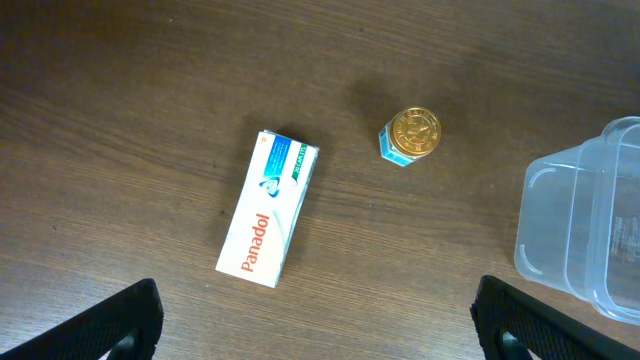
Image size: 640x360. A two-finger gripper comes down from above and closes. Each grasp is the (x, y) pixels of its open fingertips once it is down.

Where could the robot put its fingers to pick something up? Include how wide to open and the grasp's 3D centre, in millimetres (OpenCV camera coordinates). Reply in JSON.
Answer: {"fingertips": [[382, 113], [427, 167]], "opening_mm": 61, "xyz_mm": [73, -36, 285]}

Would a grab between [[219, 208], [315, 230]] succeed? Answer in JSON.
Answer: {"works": true}

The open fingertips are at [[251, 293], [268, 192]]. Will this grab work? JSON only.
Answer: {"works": false, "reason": "finger_hits_object"}

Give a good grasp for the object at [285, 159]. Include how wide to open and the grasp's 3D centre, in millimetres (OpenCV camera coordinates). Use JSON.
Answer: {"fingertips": [[233, 196], [309, 219]], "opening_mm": 70, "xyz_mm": [-44, 24, 287]}

